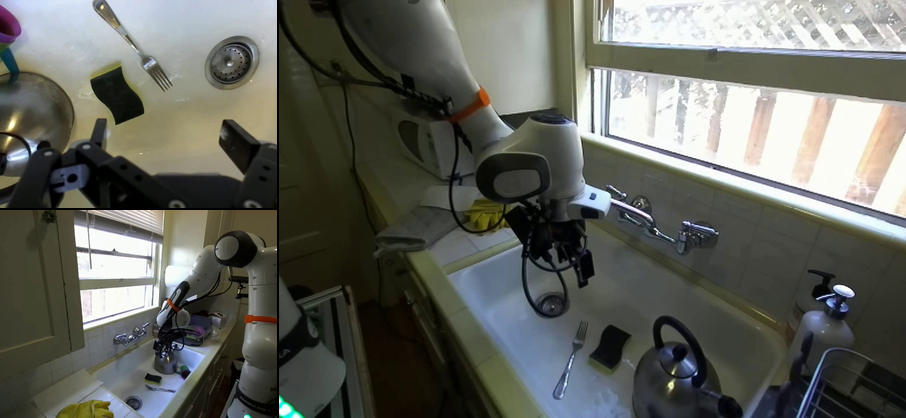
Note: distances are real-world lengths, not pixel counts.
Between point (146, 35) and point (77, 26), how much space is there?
12.8 centimetres

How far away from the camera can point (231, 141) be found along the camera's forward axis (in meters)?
0.148

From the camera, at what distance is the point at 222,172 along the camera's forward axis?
1.735ft

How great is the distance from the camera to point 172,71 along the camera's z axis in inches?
17.27

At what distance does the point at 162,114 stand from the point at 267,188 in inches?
15.67

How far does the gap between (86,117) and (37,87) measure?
13.2cm

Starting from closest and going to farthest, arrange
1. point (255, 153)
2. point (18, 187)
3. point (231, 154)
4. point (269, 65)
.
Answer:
point (18, 187), point (255, 153), point (231, 154), point (269, 65)

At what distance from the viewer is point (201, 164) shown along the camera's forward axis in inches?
20.95

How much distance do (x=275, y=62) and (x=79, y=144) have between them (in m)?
0.471

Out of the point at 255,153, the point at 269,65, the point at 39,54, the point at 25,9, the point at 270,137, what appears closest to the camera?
the point at 255,153

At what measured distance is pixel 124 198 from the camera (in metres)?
0.083

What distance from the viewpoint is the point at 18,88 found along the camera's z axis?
34.7 centimetres

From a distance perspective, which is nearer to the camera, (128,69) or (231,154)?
(231,154)

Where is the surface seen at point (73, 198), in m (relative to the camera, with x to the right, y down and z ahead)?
(-0.139, 0.202, 0.444)

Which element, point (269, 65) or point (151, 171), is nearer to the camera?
point (269, 65)

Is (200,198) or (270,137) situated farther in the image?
(270,137)

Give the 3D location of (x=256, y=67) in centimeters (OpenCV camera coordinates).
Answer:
(24.3, -7.6, 45.8)

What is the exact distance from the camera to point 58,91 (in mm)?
406

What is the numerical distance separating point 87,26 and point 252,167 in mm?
360

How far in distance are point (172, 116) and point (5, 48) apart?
0.356 meters

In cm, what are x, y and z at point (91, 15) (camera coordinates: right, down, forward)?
(-8.4, -15.8, 37.2)

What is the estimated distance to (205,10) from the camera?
1.290ft

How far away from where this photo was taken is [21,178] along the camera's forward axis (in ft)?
0.285
